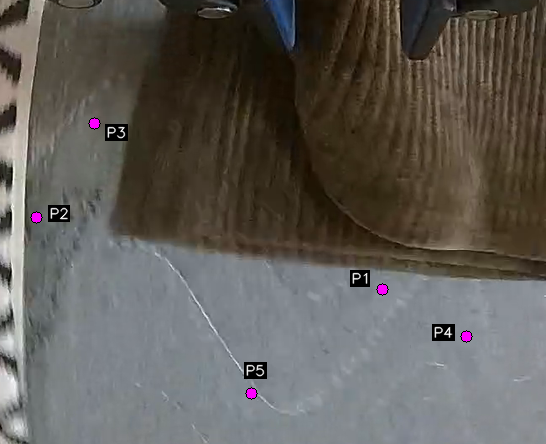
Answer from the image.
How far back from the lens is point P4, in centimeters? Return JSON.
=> {"estimate_cm": 29.3}
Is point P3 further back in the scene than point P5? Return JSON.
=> {"estimate": false}
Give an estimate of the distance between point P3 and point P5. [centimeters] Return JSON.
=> {"estimate_cm": 12.5}
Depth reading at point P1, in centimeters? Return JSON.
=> {"estimate_cm": 25.9}
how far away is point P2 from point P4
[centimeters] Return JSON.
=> {"estimate_cm": 20.4}
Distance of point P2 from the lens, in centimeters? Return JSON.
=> {"estimate_cm": 19.1}
